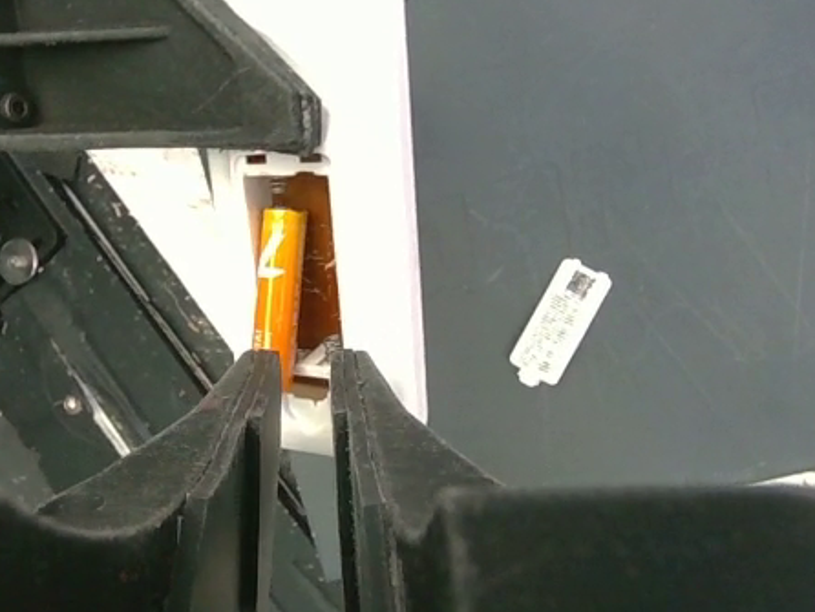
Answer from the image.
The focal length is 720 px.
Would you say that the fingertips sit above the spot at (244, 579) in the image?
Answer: yep
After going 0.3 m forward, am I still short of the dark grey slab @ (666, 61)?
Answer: nope
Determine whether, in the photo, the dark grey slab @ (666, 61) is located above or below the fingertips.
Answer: above
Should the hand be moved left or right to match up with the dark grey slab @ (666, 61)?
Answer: right
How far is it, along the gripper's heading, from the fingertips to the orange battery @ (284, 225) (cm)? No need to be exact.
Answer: 3
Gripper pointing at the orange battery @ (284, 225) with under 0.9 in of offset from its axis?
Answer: yep
